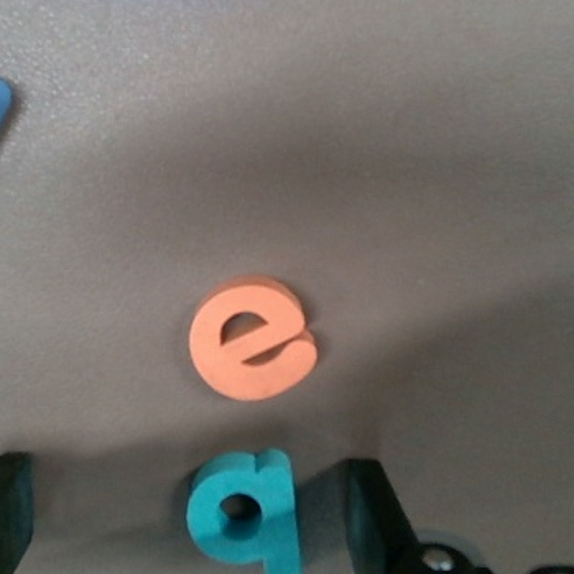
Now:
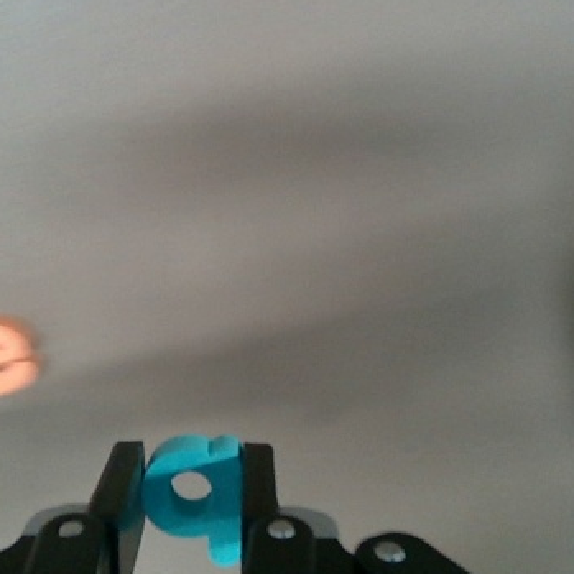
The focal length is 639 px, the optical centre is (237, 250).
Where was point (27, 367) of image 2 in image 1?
[301, 351]
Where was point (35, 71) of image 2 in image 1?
out of view
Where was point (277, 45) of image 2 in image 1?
out of view
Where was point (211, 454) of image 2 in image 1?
moved
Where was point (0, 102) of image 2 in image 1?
out of view
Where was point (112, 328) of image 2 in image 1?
[422, 281]
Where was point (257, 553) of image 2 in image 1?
on the gripper
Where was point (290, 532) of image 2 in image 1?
on the gripper
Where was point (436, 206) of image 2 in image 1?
out of view
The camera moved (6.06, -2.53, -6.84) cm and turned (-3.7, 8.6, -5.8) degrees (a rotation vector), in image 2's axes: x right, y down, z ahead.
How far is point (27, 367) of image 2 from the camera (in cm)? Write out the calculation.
In image 1: (301, 351)
Lens distortion: small
With the camera's turn undone = (301, 351) rotated by (3.7, -8.6, 5.8) degrees = (197, 310)
Disparity in x = 197 - 27 = 170 px
Pixels from centre = 197 - 237 = -40 px
Depth = (focal length * move right - pixels from centre * move ahead) / disparity = (639 * 6.06 - (-40) * (-6.84)) / 170 = (3872.34 - 273.6) / 170 = 3598.74 / 170 = 21.2 cm
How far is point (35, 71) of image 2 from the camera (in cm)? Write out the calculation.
In image 1: out of view, so can't triangulate
Estimated depth: about 18.8 cm
